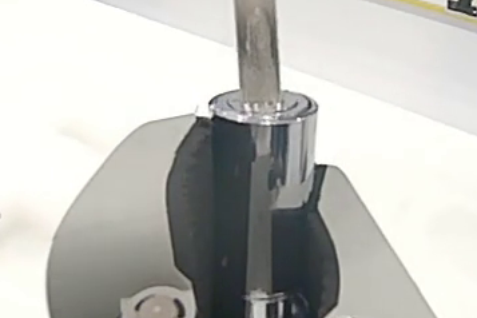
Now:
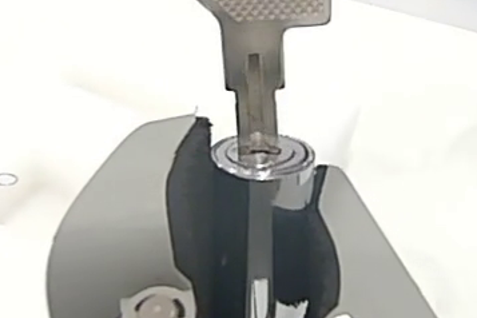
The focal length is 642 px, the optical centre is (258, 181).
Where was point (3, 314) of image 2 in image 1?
out of view
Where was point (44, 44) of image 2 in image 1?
[37, 94]
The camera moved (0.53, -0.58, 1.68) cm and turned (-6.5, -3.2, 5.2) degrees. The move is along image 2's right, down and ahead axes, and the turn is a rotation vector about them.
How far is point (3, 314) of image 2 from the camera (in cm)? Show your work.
In image 1: out of view, so can't triangulate
Depth ≈ 22.5 cm
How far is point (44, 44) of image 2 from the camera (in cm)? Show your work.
In image 1: (37, 94)
Lens distortion: small
Corrected for the turn = (37, 94) rotated by (6.5, 3.2, -5.2) degrees = (62, 40)
Shift in x = 62 − 44 = 18 px
Pixels from centre = 62 − 258 = -196 px
Depth = (focal length × move right − pixels from centre × move ahead) ÷ shift = (642 × 0.53 − (-196) × 1.68) ÷ 18 = (340.26 − (-329.28)) ÷ 18 = 669.54 ÷ 18 = 37.2 cm
